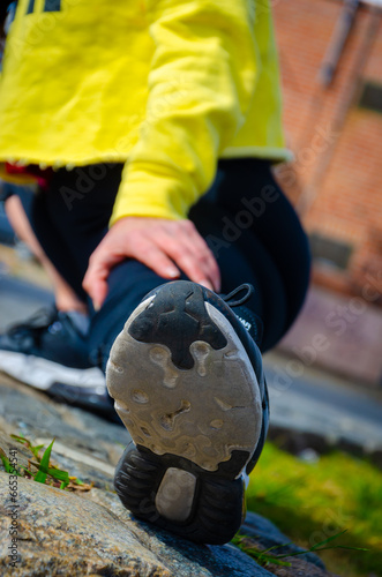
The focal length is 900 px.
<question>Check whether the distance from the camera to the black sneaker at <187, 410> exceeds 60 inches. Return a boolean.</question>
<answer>False</answer>
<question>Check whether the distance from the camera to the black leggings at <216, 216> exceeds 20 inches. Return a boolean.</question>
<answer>True</answer>
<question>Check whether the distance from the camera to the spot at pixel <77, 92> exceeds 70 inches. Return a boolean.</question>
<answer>False</answer>
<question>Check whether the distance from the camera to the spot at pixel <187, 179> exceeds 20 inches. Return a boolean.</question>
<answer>True</answer>
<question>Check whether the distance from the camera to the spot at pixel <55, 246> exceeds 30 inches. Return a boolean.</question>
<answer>True</answer>
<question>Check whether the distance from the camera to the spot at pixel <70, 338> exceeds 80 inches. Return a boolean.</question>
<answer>False</answer>
